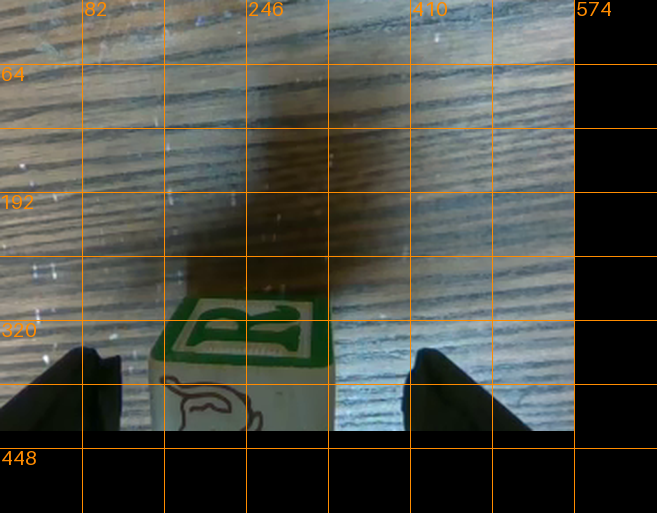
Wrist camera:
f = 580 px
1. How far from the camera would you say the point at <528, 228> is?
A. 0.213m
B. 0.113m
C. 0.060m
B
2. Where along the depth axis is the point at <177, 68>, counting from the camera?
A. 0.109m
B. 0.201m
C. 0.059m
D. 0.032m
A
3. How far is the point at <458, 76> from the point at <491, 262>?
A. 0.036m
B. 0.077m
A
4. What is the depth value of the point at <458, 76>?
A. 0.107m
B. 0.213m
A
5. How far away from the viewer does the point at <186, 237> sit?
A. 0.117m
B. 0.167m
A
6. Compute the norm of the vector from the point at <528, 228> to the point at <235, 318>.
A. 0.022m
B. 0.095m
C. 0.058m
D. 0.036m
C
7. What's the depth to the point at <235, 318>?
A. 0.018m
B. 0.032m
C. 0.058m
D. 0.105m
D
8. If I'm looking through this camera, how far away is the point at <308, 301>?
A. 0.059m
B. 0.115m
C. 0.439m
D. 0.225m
B
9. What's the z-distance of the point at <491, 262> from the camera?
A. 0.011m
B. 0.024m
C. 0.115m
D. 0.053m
C
